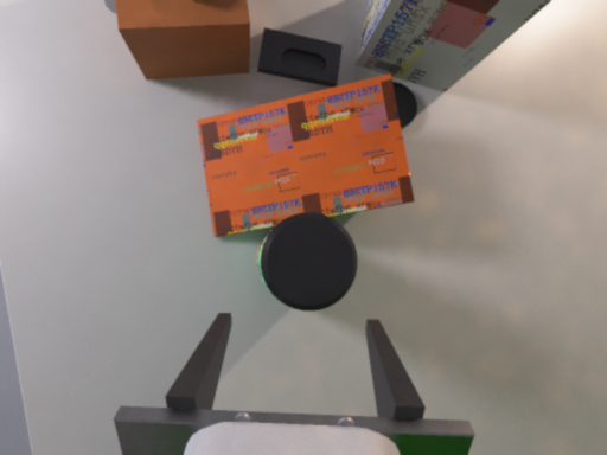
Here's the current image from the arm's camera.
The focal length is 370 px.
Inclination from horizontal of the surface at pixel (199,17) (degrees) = 0
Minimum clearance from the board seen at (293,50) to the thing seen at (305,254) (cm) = 15.2
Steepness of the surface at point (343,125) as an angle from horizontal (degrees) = 20
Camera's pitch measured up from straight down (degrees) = 10
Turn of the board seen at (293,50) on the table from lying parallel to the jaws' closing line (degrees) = 5
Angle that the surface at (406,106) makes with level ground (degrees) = 1
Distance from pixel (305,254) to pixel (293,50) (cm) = 24.2
